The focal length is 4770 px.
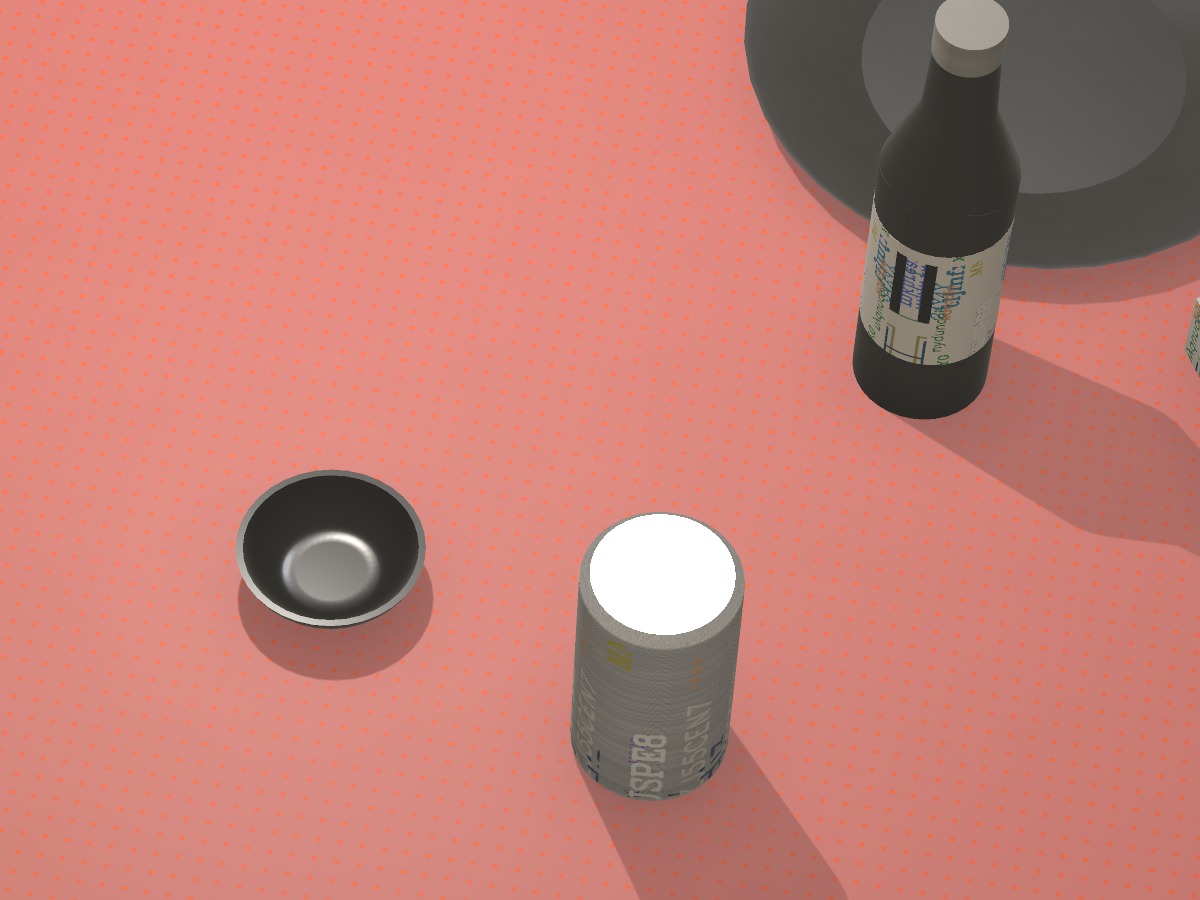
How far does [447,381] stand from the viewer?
6.878 feet

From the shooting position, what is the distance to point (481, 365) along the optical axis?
210.2 centimetres

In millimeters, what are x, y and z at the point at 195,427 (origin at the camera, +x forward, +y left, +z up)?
(2077, 176, 10)

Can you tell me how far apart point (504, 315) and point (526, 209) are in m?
0.061

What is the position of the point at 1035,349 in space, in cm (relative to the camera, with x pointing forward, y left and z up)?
(211.9, -19.4, 4.5)

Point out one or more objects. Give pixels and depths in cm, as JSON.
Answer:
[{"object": "bottle", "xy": [941, 227], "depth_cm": 198.5}, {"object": "bowl", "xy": [330, 548], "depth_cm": 203.7}]

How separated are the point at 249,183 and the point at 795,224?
9.75 inches

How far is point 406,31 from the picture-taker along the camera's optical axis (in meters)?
2.214

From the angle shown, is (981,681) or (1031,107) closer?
(981,681)

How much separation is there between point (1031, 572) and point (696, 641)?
22.6 centimetres

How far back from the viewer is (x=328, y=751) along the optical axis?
198.2cm

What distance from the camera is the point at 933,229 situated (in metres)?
1.987

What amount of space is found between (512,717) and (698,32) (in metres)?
0.389

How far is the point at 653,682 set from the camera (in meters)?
1.896

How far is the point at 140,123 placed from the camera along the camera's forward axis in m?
2.176

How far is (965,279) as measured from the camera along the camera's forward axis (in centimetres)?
201.5

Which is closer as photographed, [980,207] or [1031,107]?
[980,207]
